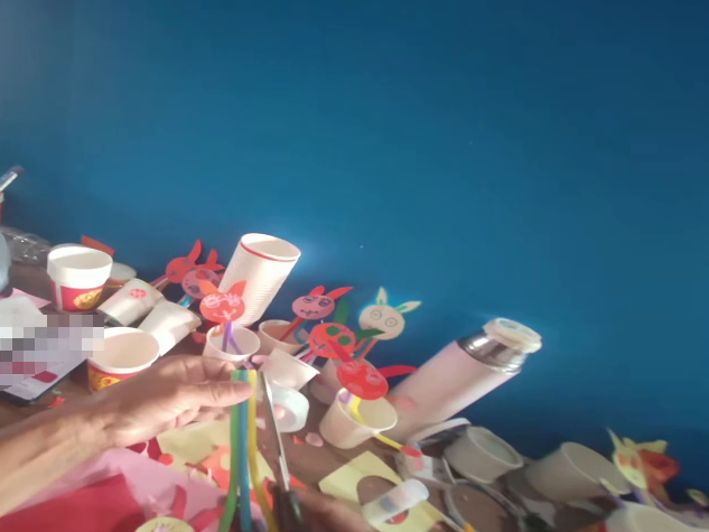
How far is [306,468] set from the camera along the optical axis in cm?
35.6

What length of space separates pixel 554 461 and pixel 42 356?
24.93 inches

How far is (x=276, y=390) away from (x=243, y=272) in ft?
0.634

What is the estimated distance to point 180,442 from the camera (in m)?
0.307

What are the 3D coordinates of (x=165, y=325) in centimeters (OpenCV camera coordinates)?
(-22.7, 9.6, 38.3)

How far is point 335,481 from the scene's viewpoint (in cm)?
35.8

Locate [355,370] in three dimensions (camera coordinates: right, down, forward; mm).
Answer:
(1, 143, 373)

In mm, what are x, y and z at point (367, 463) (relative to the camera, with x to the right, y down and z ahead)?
(15, 298, 401)

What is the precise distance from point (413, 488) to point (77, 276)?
46.4 centimetres

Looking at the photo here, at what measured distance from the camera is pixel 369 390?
1.212 ft

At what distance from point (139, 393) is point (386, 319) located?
12.52 inches

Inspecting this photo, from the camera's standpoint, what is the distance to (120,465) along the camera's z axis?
0.254 m

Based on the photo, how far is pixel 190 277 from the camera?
439 millimetres

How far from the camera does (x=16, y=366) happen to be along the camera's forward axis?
262mm

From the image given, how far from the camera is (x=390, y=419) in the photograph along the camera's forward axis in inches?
16.17

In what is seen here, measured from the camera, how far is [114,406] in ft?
0.569
